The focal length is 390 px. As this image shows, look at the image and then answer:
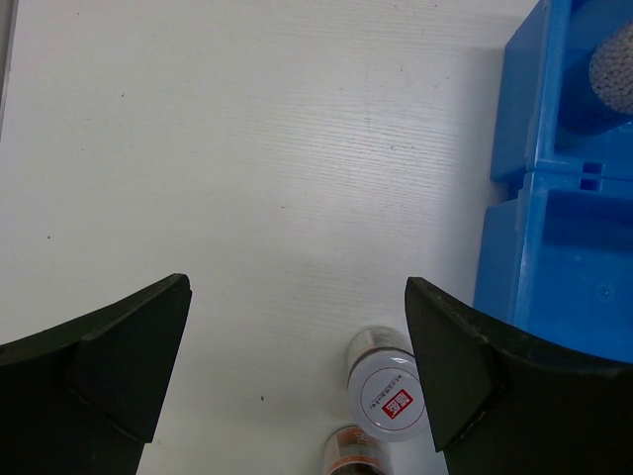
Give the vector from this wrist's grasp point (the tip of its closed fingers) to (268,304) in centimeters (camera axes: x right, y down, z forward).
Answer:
(-3.4, 4.4, 22.5)

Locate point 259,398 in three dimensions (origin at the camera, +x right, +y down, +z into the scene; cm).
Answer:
(-4.8, 15.2, 37.5)

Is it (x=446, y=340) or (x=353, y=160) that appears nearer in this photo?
(x=446, y=340)

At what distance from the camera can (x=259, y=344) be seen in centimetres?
37.5

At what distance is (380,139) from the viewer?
1.194 feet

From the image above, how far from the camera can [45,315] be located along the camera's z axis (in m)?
0.396

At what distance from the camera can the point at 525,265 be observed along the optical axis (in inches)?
9.73

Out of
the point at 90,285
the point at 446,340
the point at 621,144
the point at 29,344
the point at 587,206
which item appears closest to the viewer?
the point at 29,344

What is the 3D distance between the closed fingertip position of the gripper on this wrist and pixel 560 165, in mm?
199

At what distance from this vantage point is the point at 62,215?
0.394 meters

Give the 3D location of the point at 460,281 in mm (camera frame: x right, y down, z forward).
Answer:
(140, 37, 358)

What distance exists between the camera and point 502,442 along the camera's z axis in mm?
74

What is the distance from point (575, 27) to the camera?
31.6cm

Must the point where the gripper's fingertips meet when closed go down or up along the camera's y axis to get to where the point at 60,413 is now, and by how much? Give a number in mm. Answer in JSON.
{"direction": "down", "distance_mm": 17}

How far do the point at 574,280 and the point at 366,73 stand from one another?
0.268 metres

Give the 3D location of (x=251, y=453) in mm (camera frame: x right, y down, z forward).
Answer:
(-56, 207, 376)

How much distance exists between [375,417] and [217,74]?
1.098 ft

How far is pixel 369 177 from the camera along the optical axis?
36.5 cm

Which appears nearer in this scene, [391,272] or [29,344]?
[29,344]

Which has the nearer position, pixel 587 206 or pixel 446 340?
pixel 446 340

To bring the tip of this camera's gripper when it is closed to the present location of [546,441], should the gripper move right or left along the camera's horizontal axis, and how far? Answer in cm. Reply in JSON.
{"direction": "right", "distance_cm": 4.4}

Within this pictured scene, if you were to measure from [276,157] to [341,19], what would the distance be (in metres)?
0.145

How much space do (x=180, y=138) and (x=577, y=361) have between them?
1.244ft

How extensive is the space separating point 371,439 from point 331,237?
0.185 metres

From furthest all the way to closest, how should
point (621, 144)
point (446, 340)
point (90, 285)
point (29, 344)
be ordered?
1. point (90, 285)
2. point (621, 144)
3. point (446, 340)
4. point (29, 344)

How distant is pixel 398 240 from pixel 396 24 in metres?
0.203

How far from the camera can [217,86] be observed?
378 mm
